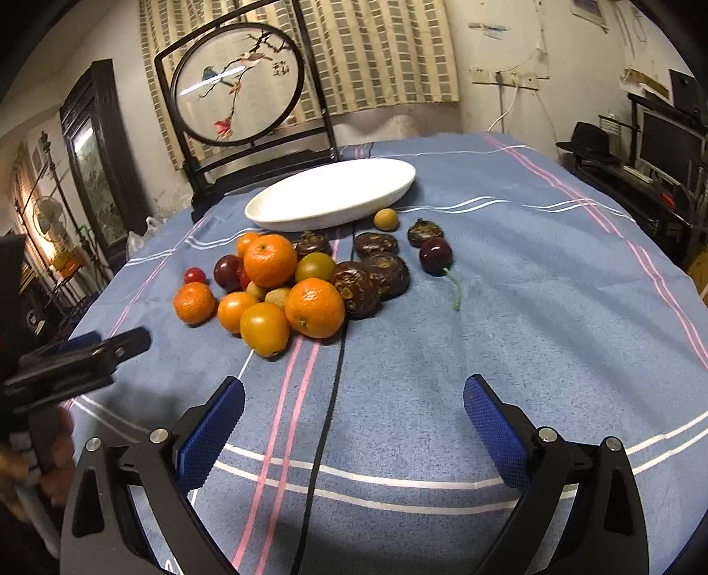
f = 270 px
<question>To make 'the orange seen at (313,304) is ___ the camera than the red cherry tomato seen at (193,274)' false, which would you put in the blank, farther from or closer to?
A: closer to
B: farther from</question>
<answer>B</answer>
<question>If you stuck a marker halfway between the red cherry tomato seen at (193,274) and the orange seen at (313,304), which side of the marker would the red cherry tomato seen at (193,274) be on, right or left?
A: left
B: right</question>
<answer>A</answer>
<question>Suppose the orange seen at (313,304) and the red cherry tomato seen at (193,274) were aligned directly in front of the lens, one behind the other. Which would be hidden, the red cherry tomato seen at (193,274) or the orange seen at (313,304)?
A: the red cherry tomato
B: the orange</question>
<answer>A</answer>
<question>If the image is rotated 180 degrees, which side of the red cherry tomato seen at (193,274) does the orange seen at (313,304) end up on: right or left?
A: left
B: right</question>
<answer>A</answer>
